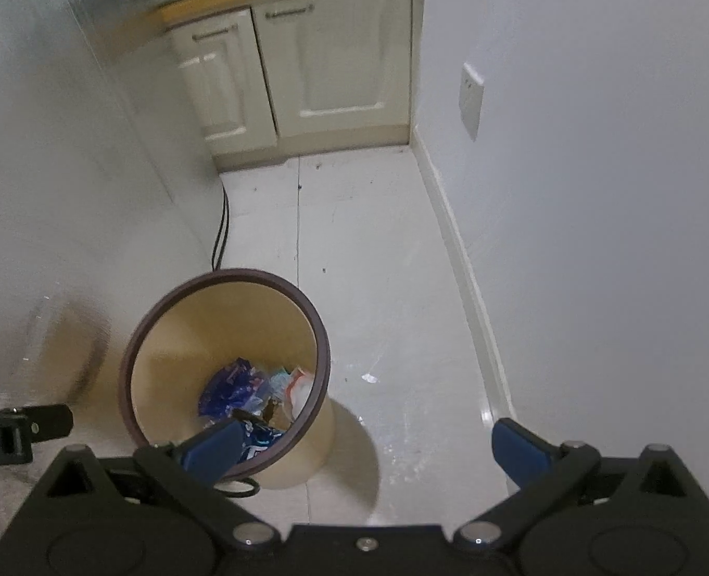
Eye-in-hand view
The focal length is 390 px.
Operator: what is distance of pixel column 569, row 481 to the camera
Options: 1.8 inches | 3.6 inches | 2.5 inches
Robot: 2.5 inches
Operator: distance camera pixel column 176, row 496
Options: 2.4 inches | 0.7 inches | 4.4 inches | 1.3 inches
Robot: 2.4 inches
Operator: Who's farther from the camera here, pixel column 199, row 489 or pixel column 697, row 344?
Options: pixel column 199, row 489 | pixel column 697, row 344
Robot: pixel column 697, row 344
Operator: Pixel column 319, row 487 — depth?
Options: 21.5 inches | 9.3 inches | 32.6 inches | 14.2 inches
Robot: 21.5 inches
